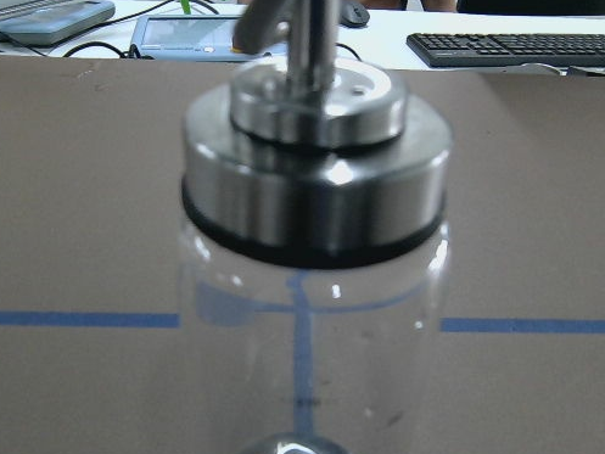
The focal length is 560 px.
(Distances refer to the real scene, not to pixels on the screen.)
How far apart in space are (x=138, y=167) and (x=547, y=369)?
1.000 feet

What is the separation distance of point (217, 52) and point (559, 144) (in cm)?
54.8

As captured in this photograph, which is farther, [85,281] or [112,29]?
[112,29]

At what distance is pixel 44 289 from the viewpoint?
0.999 ft

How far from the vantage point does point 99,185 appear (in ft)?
1.300

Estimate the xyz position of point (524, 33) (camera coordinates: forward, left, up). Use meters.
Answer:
(1.100, -0.428, 0.375)

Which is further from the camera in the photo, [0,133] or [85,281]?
[0,133]

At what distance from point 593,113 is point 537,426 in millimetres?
410

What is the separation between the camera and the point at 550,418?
0.834 ft

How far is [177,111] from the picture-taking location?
0.508 metres

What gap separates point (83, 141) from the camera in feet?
1.473

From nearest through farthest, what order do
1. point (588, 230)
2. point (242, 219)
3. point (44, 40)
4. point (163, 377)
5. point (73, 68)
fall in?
point (242, 219) < point (163, 377) < point (588, 230) < point (73, 68) < point (44, 40)

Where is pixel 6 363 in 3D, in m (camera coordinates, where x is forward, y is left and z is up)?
(0.261, 0.139, -0.064)

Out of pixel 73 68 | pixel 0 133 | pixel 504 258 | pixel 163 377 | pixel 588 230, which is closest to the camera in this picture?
pixel 163 377

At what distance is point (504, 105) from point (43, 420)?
0.496m

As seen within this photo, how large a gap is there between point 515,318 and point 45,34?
895mm

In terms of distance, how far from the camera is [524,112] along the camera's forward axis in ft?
1.803

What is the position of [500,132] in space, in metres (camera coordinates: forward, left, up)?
(0.509, -0.178, 0.085)

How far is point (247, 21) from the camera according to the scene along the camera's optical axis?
183 millimetres

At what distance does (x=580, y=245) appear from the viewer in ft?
1.213

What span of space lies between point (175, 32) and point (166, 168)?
0.615 metres

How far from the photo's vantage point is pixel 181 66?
603mm

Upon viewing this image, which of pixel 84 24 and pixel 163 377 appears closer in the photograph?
pixel 163 377
